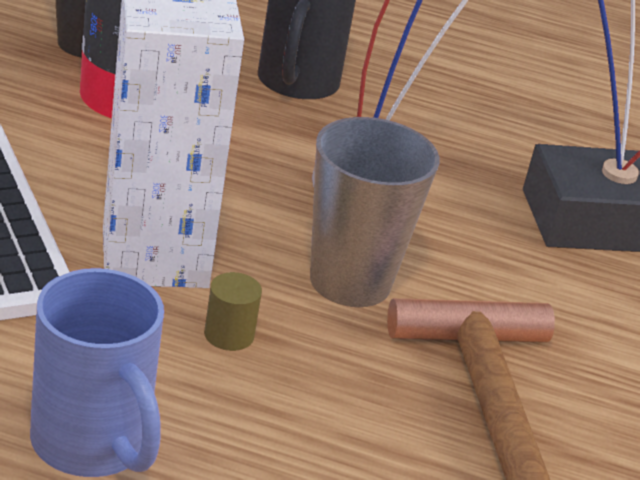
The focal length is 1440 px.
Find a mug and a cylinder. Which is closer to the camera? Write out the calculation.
Mug: at (305, 46), depth ≈ 117.8 cm
Cylinder: at (232, 311), depth ≈ 91.0 cm
Compare the depths: 91.0 < 117.8
Closer to the camera: cylinder
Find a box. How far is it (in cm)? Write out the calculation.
Location: (170, 138)
Edges: (111, 136), (228, 145)
Size in pixels = sqrt((228 - 111)^2 + (145 - 136)^2) = 117 px
Physical size ≈ 7.5 cm
Depth = focal length * physical size / size in pixels = 1440 * 7.5 / 117 = 92.3 cm
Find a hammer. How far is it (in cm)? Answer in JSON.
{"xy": [486, 363], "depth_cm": 92.0}
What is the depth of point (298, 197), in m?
1.09
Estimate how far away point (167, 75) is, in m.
0.88
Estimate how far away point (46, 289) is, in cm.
79.6
